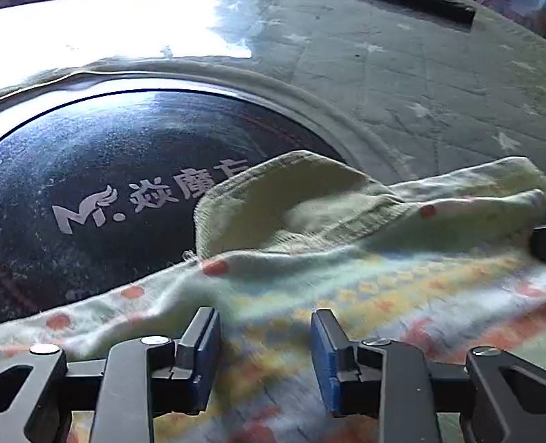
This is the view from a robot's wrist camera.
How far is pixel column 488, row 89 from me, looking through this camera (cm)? 42.2
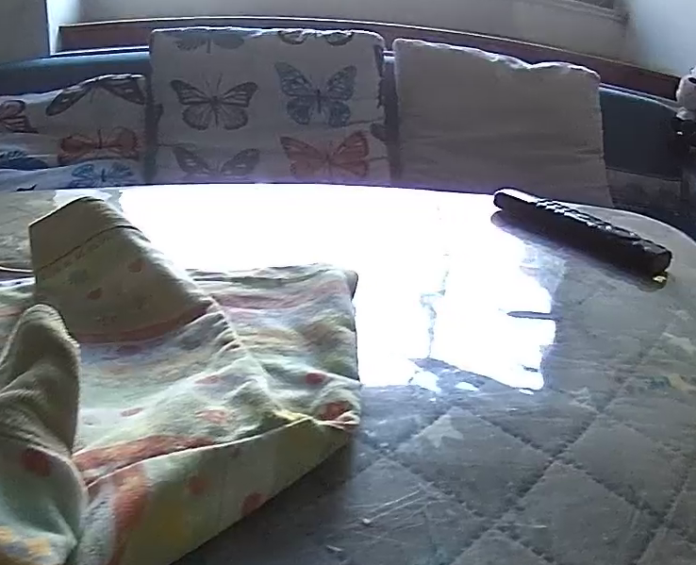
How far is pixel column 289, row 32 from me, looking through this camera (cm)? 171.1
